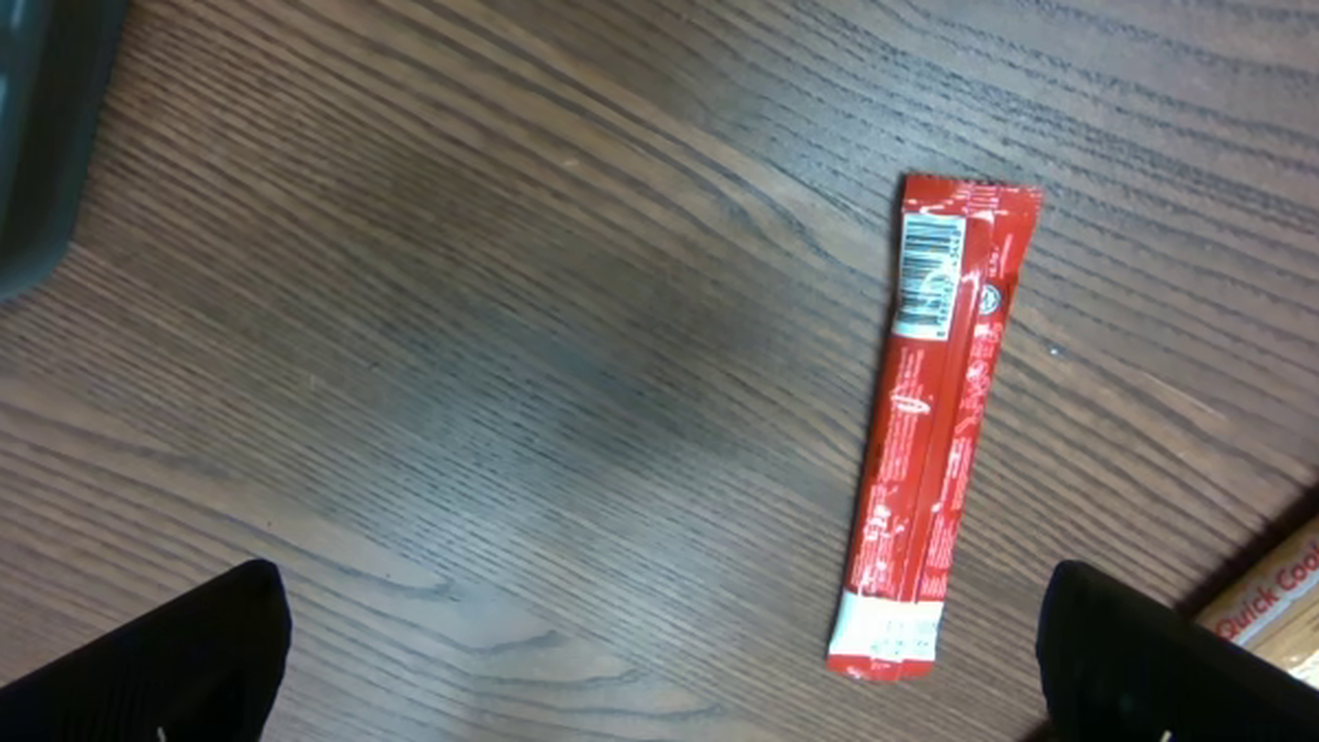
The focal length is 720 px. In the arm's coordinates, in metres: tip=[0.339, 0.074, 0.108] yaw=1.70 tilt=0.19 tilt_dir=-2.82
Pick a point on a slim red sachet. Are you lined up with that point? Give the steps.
Slim red sachet: at (968, 218)
Spot straight below the gripper: (665, 356)
Offset right in the image ~ 0.079 m
Offset up in the image ~ 0.042 m
Image right, in the arm's axes = (cos(yaw), sin(yaw)) = (cos(1.70), sin(1.70)) = (-0.129, 0.992)
Image up, in the arm's axes = (-sin(yaw), cos(yaw)) = (-0.992, -0.129)
Move = offset right * image right + offset up * image up = 0.079 * (-0.129, 0.992) + 0.042 * (-0.992, -0.129) = (-0.052, 0.073) m
Target = tip + move = (0.339, 0.074) + (-0.052, 0.073) = (0.287, 0.147) m
Distance to move = sqrt((-0.052)**2 + 0.073**2) = 0.090 m
Lined up (within 0.02 m)? 0.090 >= 0.02, so no
